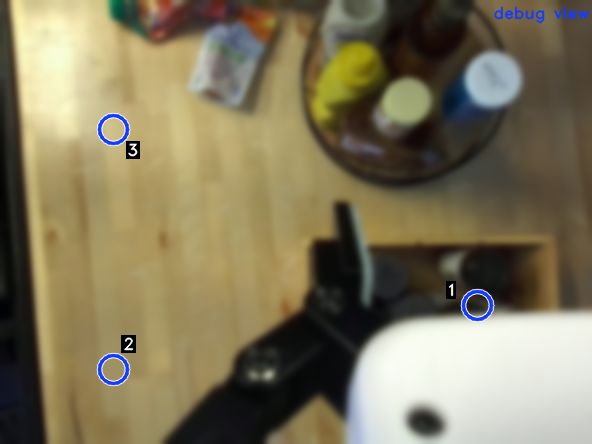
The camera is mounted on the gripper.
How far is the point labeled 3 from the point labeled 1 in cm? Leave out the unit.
46.5

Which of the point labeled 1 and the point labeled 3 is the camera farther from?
point labeled 3

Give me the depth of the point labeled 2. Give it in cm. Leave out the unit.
54.6

